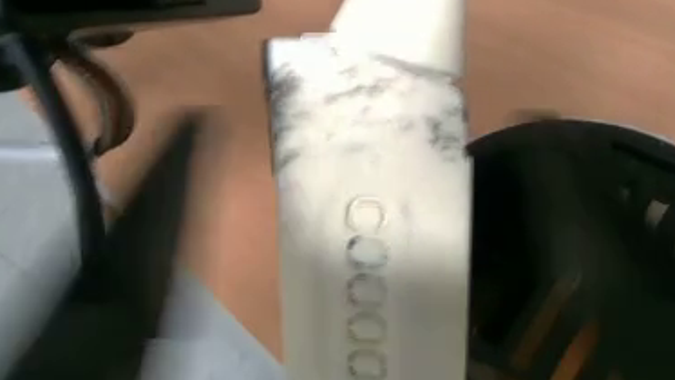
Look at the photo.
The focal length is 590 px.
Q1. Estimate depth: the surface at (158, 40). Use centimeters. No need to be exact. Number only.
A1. 68

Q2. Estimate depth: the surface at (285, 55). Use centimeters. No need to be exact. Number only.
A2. 12

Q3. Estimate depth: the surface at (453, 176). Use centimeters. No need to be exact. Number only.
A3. 11

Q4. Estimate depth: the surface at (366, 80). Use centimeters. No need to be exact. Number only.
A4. 12

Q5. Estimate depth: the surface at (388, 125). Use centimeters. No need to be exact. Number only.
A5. 11

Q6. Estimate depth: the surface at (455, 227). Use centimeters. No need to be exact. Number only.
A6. 11

